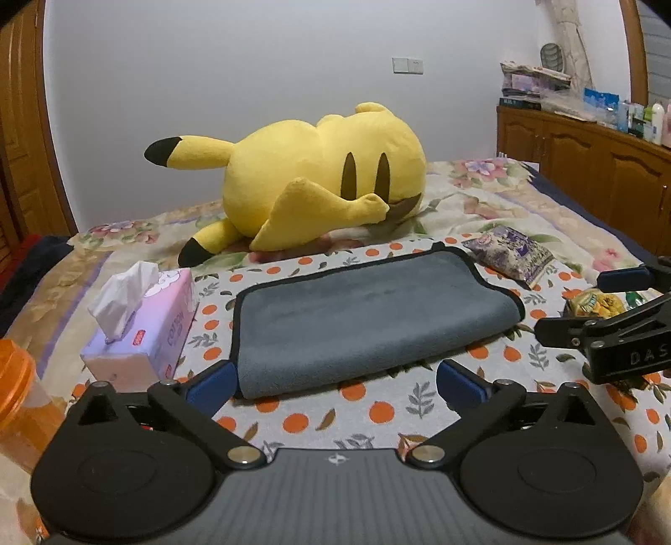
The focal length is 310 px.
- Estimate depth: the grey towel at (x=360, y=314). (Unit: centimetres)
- 33.1 cm
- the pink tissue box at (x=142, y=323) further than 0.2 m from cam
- Yes
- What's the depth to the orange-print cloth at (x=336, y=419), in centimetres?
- 23.7 cm
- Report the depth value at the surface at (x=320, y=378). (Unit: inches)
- 10.2 in
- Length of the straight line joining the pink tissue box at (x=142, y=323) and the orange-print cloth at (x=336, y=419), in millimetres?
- 207 mm
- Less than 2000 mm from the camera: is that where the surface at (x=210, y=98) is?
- Yes
